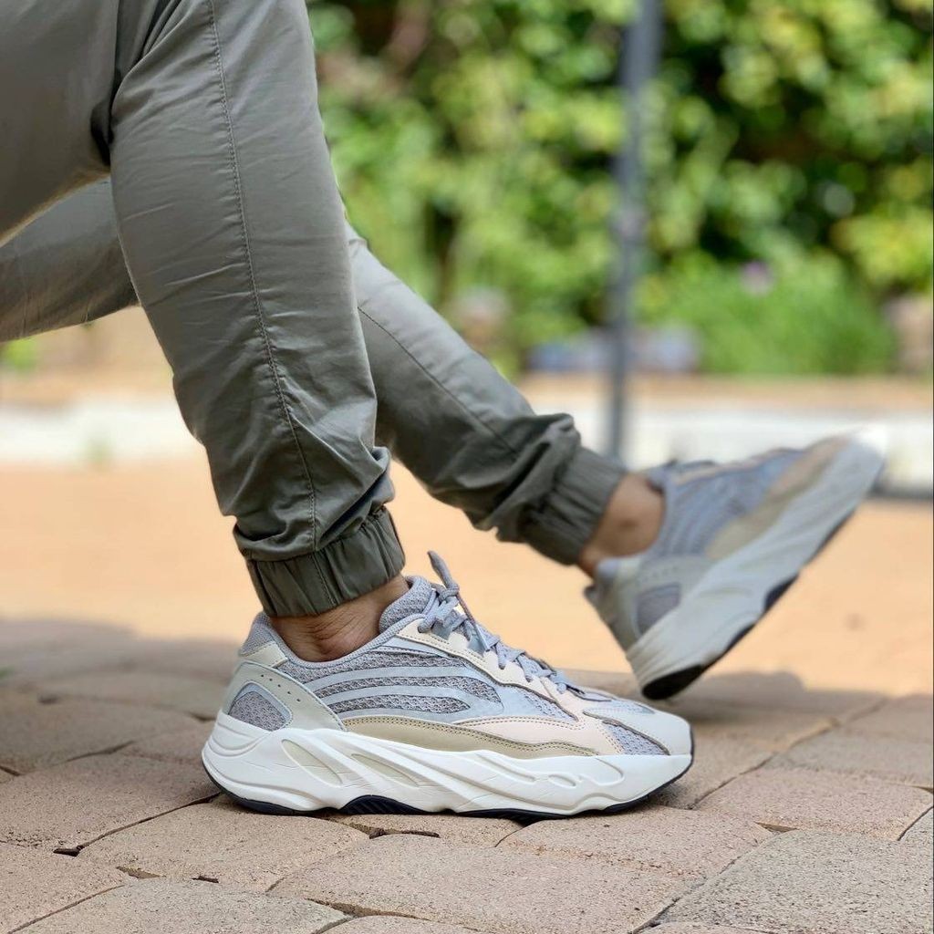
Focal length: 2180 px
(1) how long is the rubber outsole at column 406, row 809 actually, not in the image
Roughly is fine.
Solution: 1 foot.
